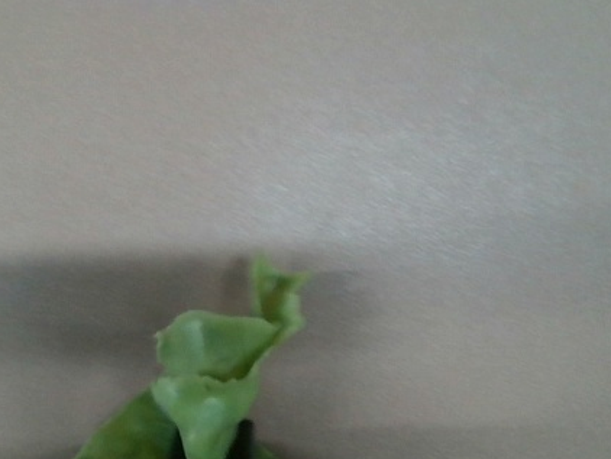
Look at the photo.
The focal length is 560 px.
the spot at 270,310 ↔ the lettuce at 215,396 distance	34 mm
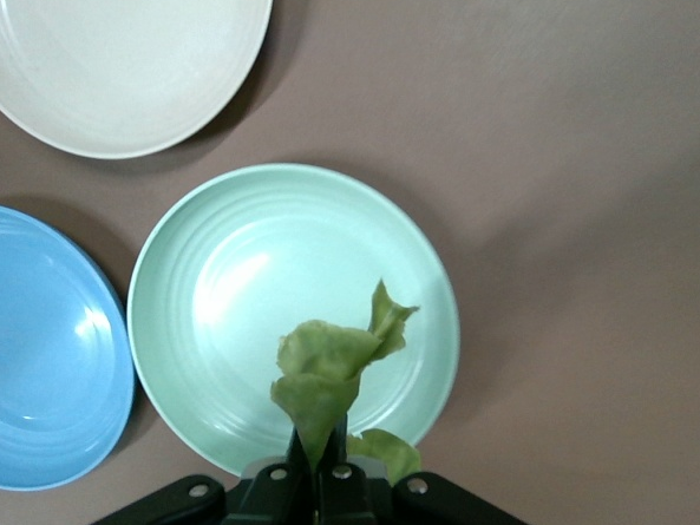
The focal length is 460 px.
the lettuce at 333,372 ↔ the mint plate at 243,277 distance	156 mm
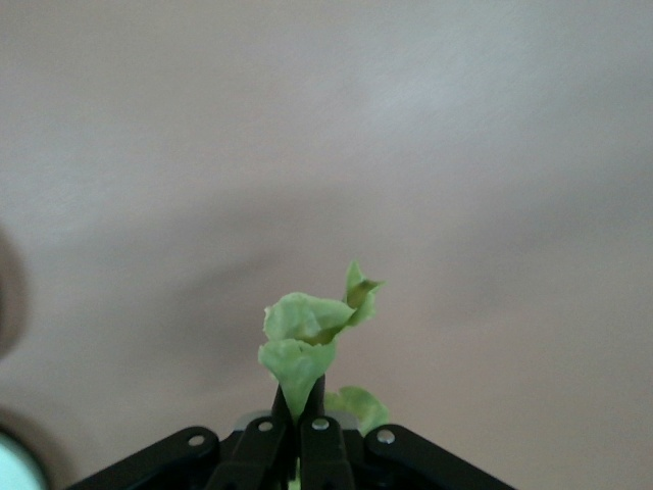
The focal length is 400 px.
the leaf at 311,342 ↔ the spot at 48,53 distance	347 mm
